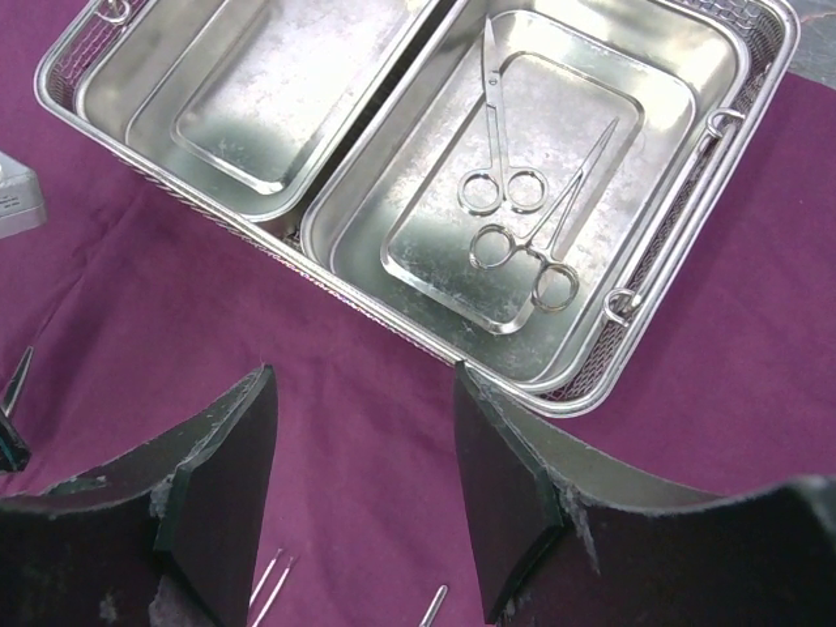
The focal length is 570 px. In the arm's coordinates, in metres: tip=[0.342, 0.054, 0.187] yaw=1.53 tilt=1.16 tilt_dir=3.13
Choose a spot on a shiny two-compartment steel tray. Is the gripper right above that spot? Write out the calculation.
Shiny two-compartment steel tray: pixel (224, 98)
Where the gripper would land: (389, 428)
Gap right in the image ≈ -0.106 m
Gap up in the image ≈ 0.214 m
Image right, in the arm's axes = (cos(yaw), sin(yaw)) = (cos(1.53), sin(1.53)) = (0.041, 0.999)
Image up, in the arm's axes = (-sin(yaw), cos(yaw)) = (-0.999, 0.041)
Move = gap right · image right + gap up · image up = -0.106 · (0.041, 0.999) + 0.214 · (-0.999, 0.041) = (-0.218, -0.097) m
New position = tip + move = (0.342, 0.054) + (-0.218, -0.097) = (0.124, -0.043) m
Length of the move = √((-0.218)² + (-0.097)²) = 0.239 m
Lined up (within 0.02 m)? 0.239 ≥ 0.02, so no
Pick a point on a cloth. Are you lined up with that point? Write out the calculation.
Cloth: pixel (770, 391)
Where the gripper would land: (389, 428)
Gap right in the image ≈ 0.207 m
Gap up in the image ≈ 0.017 m
Image right, in the arm's axes = (cos(yaw), sin(yaw)) = (cos(1.53), sin(1.53)) = (0.041, 0.999)
Image up, in the arm's axes = (-sin(yaw), cos(yaw)) = (-0.999, 0.041)
Move = gap right · image right + gap up · image up = 0.207 · (0.041, 0.999) + 0.017 · (-0.999, 0.041) = (-0.008, 0.207) m
New position = tip + move = (0.342, 0.054) + (-0.008, 0.207) = (0.334, 0.261) m
Length of the move = √((-0.008)² + 0.207²) = 0.207 m
Lined up (within 0.02 m)? 0.207 ≥ 0.02, so no
